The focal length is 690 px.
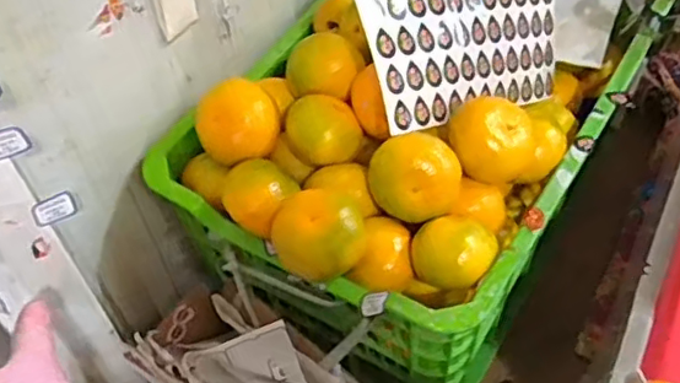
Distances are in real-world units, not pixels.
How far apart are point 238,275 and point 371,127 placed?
0.173 m

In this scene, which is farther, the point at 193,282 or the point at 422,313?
the point at 193,282

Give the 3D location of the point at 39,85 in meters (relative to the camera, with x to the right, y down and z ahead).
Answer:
(-0.203, -0.071, 0.486)

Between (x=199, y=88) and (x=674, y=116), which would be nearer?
(x=199, y=88)

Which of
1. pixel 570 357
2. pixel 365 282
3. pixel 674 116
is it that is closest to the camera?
pixel 365 282

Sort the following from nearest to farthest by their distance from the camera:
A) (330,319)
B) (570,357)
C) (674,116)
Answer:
(330,319) < (570,357) < (674,116)

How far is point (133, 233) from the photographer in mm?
641

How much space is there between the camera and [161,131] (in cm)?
61.7

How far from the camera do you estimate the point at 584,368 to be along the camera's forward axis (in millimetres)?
690

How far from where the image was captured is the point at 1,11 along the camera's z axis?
437mm

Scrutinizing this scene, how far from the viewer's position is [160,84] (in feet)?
1.942

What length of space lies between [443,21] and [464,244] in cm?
18.6

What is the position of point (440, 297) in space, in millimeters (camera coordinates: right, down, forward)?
(83, 89, 566)

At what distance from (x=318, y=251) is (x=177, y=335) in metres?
0.218

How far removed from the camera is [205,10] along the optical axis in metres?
0.590

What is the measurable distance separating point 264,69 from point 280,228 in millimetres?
237

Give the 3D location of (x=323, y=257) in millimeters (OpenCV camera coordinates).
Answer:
(-12, 49, 506)

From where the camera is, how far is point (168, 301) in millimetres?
741

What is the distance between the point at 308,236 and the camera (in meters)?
0.504

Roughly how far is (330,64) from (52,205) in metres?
0.244

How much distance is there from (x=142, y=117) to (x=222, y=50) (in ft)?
0.324

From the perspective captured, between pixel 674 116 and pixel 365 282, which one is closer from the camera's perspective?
pixel 365 282

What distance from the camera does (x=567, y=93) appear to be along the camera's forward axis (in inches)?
27.80
